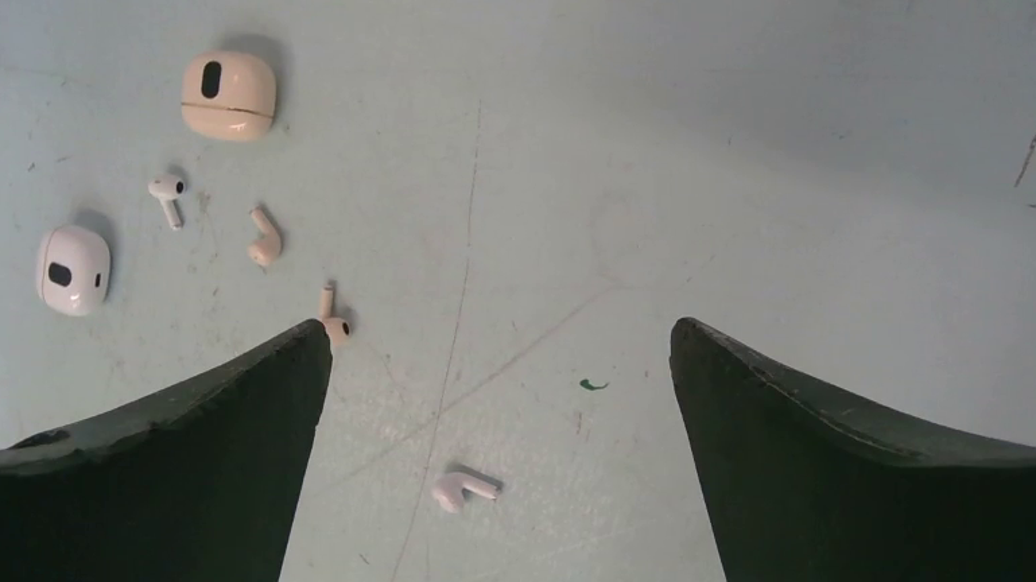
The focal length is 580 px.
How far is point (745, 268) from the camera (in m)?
0.231
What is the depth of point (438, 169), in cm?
27.6
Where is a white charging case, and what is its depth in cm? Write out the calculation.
Location: (72, 284)
Opposite edges: (70, 314), (76, 227)
Apparent span = √((76 − 70)² + (314 − 227)²) = 87 px
Physical span ≈ 5.3 cm
Distance = focal length × physical span / apparent span = 580 × 5.3 / 87 = 35.3 cm
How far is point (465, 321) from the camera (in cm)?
27.6
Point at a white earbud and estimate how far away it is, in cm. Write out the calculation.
Location: (266, 245)
Opposite edges: (263, 267), (267, 219)
Apparent span = √((267 − 263)² + (267 − 219)²) = 48 px
Physical span ≈ 2.6 cm
Distance = focal length × physical span / apparent span = 580 × 2.6 / 48 = 31.4 cm
